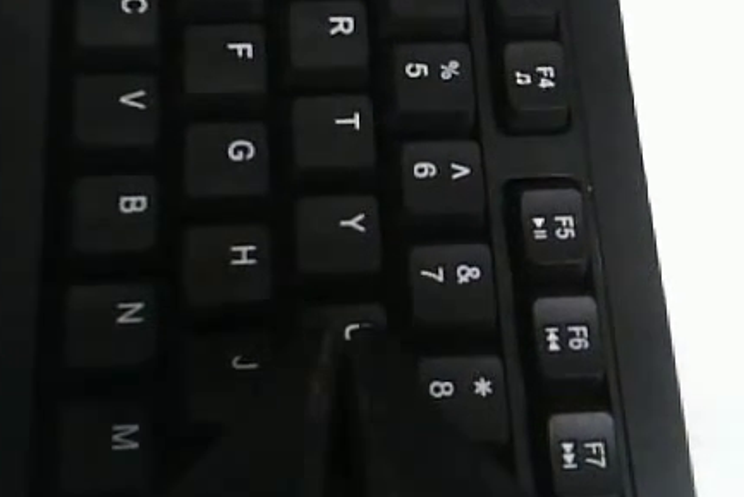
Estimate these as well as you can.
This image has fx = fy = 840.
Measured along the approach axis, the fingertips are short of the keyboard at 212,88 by 5 cm.
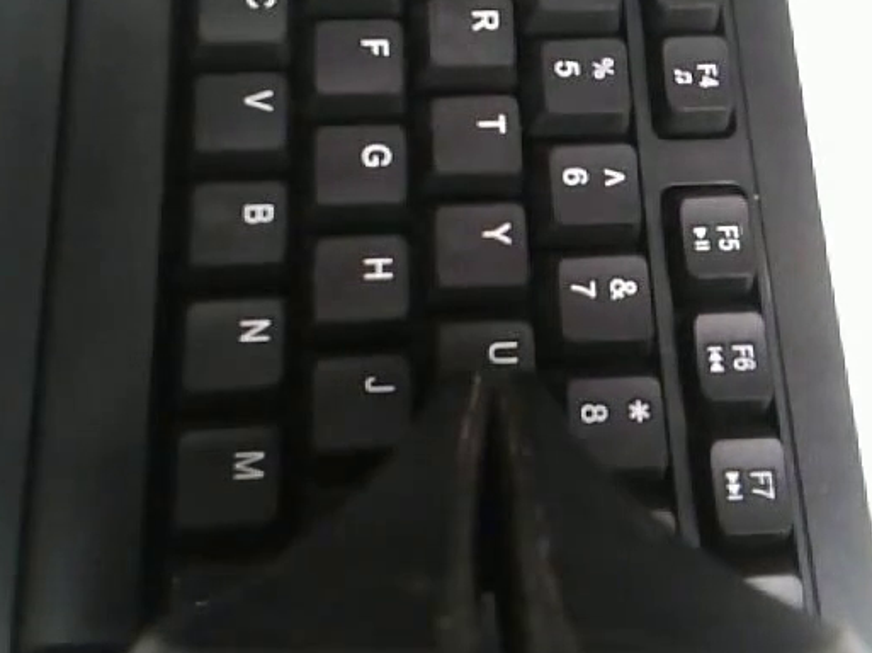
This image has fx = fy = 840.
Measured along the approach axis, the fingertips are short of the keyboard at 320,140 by 3 cm.
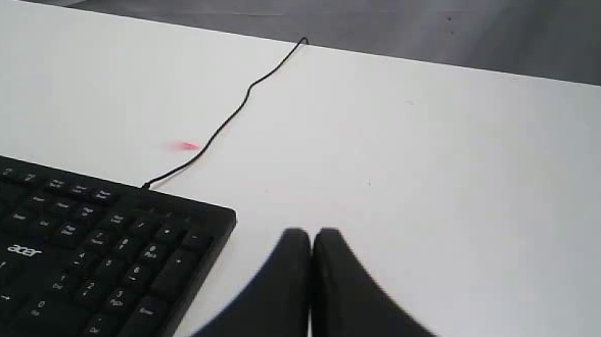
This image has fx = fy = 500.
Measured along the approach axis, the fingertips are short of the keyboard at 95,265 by 17 cm.
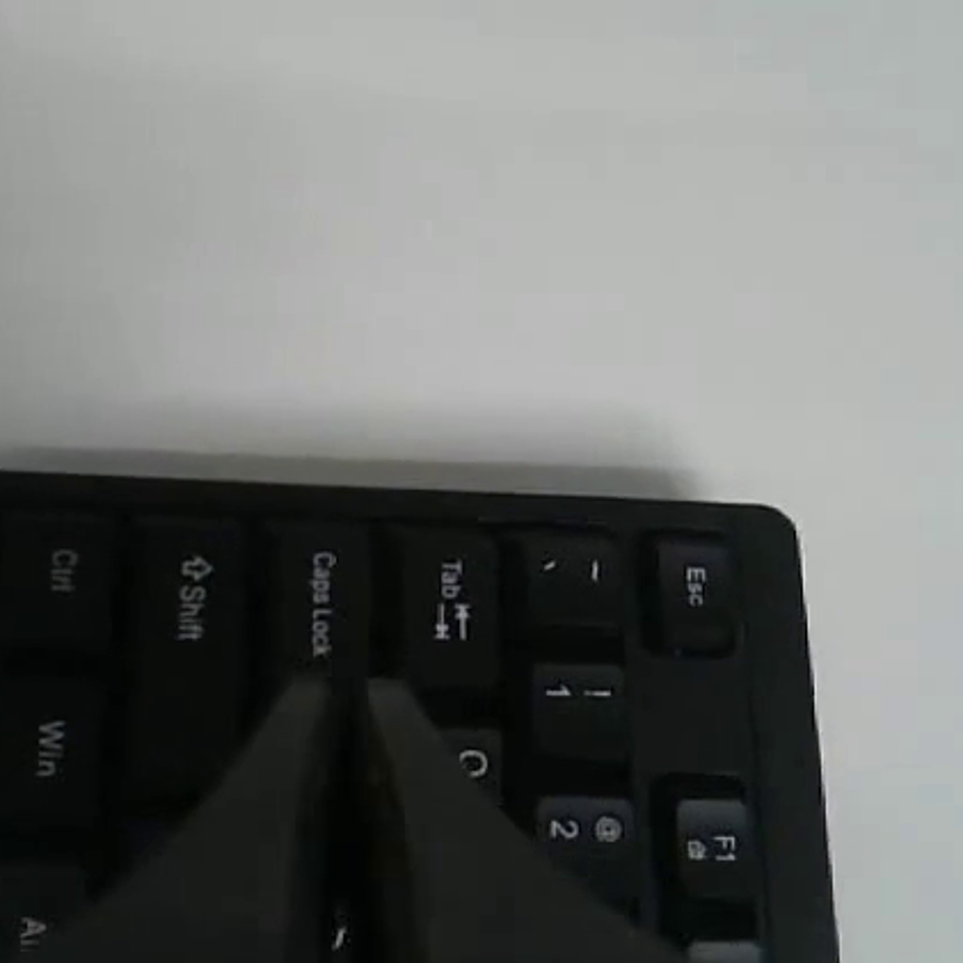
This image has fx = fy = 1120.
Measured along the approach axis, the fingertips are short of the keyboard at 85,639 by 4 cm.
